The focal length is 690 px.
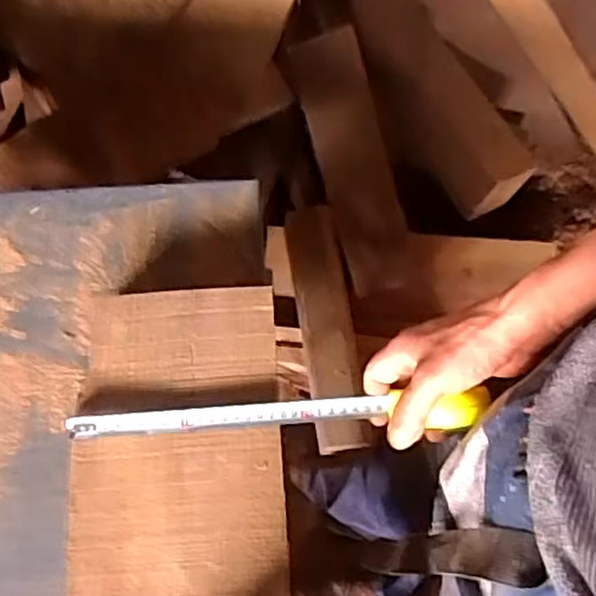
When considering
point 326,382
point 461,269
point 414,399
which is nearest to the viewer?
point 414,399

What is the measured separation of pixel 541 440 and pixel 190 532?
0.962 ft

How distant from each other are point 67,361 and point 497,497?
39.6 centimetres

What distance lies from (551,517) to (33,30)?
3.363 feet

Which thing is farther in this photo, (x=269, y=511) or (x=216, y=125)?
(x=216, y=125)

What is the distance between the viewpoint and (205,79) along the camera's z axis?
1102 mm

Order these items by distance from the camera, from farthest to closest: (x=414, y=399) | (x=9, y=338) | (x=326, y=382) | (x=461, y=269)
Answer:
(x=461, y=269), (x=326, y=382), (x=9, y=338), (x=414, y=399)

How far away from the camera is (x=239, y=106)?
1158 millimetres

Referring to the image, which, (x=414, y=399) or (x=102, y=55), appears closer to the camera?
(x=414, y=399)

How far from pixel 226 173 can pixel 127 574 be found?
995 millimetres

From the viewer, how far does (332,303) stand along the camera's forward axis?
3.931 feet

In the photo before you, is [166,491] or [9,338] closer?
[166,491]

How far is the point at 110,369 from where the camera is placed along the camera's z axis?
57.3cm

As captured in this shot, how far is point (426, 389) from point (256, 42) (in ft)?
2.400

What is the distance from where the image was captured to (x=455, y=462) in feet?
1.625

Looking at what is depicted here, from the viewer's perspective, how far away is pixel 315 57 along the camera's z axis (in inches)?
48.92

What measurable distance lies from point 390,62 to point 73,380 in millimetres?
886

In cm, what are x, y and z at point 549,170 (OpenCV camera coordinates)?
(51.9, -26.1, 152.6)

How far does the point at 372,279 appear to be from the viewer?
1.295 meters

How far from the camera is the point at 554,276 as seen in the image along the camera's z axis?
47.1cm

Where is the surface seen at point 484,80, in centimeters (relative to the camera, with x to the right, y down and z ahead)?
(33.3, -39.0, 132.6)

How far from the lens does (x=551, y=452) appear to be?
0.347 m

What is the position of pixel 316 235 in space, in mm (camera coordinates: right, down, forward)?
(30, -109, 1239)
